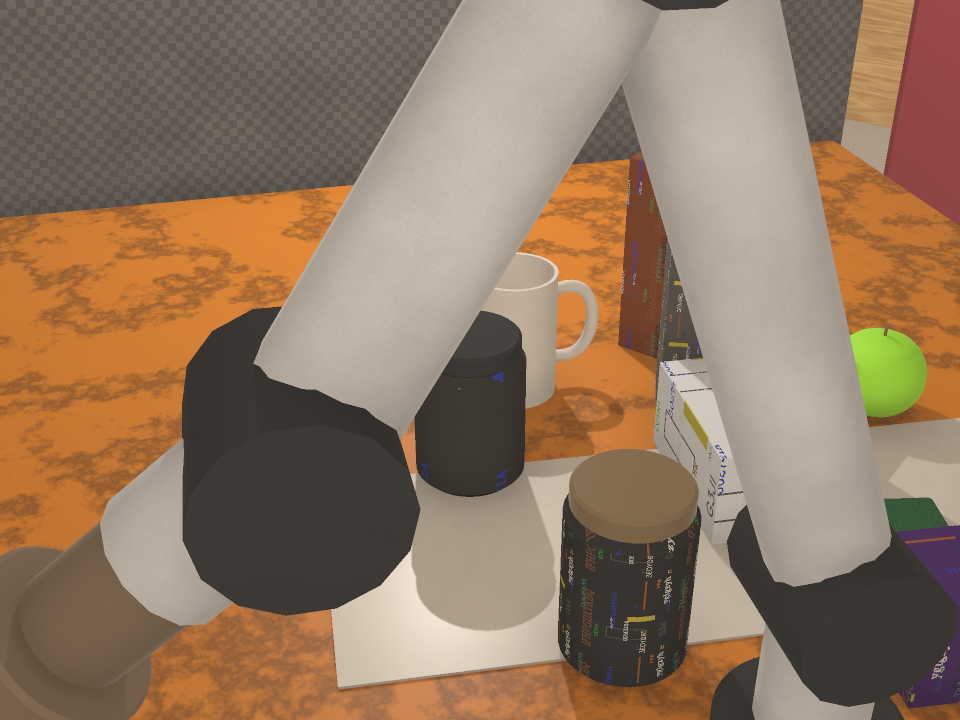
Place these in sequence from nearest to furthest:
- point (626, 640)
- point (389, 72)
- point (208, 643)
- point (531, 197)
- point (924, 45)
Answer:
point (531, 197) < point (626, 640) < point (208, 643) < point (389, 72) < point (924, 45)

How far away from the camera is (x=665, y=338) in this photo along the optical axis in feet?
2.89

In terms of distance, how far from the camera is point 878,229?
49.22 inches

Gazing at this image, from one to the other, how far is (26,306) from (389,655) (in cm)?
59.3

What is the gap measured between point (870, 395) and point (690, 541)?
32.6 centimetres

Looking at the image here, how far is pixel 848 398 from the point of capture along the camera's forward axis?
1.591 ft

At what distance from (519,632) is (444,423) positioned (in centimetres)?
15.9

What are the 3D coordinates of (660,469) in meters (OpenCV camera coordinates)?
(0.102, 0.062, 0.662)

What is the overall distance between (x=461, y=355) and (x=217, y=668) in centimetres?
25.3

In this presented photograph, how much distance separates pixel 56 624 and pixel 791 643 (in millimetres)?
320

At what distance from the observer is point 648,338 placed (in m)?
1.01

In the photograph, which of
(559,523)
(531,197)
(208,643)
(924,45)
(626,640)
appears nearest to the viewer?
(531,197)

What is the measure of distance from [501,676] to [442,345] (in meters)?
0.35

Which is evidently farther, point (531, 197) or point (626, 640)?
point (626, 640)

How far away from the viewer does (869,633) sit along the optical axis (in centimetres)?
53.3

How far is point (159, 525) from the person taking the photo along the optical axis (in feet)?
1.35

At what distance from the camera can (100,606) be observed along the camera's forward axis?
0.43 meters

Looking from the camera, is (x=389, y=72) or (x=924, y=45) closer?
(x=389, y=72)

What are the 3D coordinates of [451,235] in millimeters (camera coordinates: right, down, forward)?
(-9, -40, 379)

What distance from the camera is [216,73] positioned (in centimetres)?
126.6

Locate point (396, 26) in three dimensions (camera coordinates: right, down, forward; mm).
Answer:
(-92, -367, 1287)

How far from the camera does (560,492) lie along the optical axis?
2.779 ft

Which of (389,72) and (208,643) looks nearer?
(208,643)
